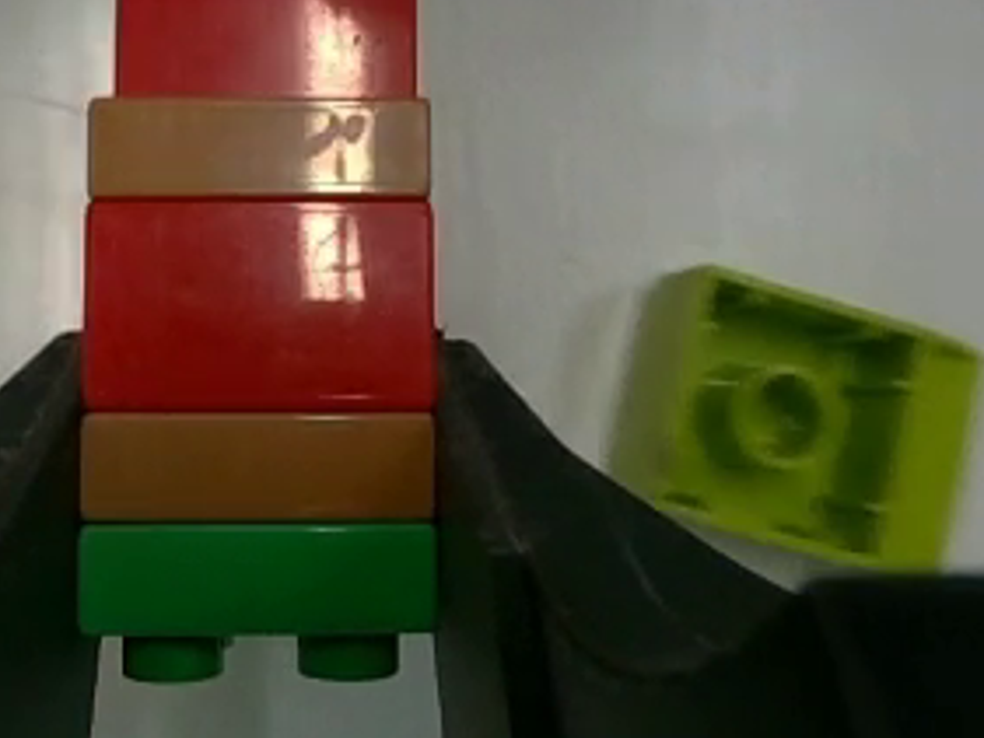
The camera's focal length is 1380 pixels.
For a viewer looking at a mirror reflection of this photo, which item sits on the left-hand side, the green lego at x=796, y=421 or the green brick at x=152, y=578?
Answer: the green lego
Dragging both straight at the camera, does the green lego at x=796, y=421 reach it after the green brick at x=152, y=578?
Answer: yes
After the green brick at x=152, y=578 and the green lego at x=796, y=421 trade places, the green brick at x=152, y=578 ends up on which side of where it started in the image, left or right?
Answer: right
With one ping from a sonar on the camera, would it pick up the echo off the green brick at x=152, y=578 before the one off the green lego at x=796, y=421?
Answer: yes
